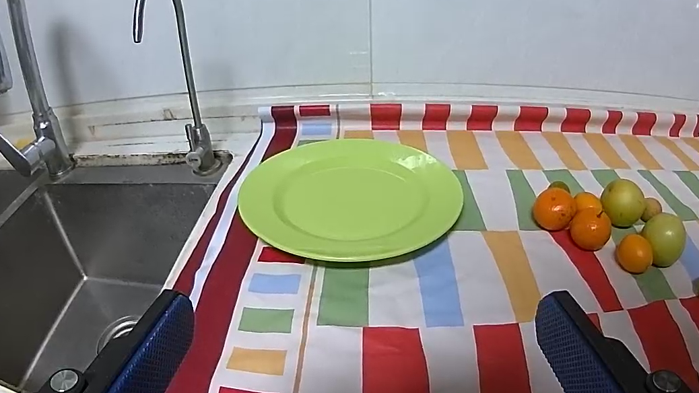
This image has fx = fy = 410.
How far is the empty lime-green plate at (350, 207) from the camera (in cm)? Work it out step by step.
Real span ≈ 21.7 cm
Edge pixels: (237, 198), (463, 202)
Apparent span = √((463 − 237)² + (202 − 198)²) = 226 px
Depth = focal length × real span / apparent span = 410 × 21.7 / 226 = 39.4 cm
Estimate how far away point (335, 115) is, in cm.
55.9
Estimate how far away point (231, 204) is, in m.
0.42
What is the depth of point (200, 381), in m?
0.24
